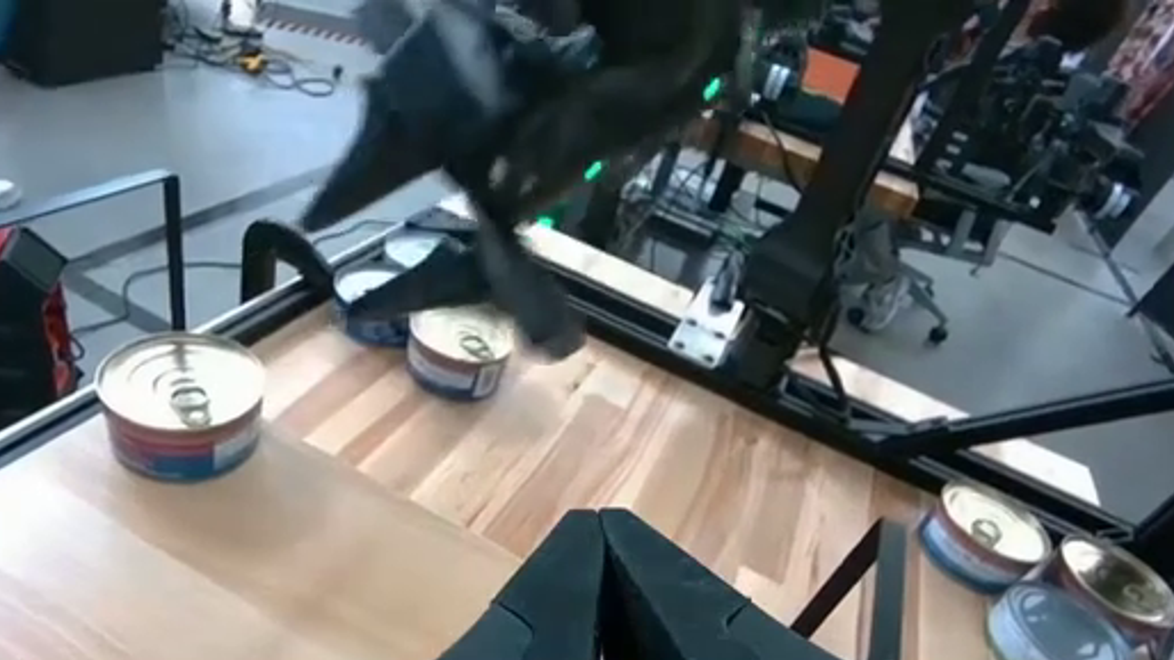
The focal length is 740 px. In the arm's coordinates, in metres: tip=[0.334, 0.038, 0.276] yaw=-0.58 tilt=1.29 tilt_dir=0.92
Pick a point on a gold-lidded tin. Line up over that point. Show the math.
Gold-lidded tin: pixel (179, 380)
Spot straight below the gripper: below the image
Gap right in the image ~ -0.172 m
Gap up in the image ~ 0.270 m
Image right, in the arm's axes = (cos(yaw), sin(yaw)) = (cos(-0.58), sin(-0.58)) = (0.836, -0.548)
Image up, in the arm's axes = (-sin(yaw), cos(yaw)) = (0.548, 0.836)
Move = gap right * image right + gap up * image up = -0.172 * (0.836, -0.548) + 0.270 * (0.548, 0.836) = (0.004, 0.320) m
New position = tip + move = (0.334, 0.038) + (0.004, 0.320) = (0.338, 0.358) m
Distance to move = sqrt(0.004**2 + 0.320**2) = 0.320 m
Already lined up (within 0.02 m)? 0.320 >= 0.02, so no
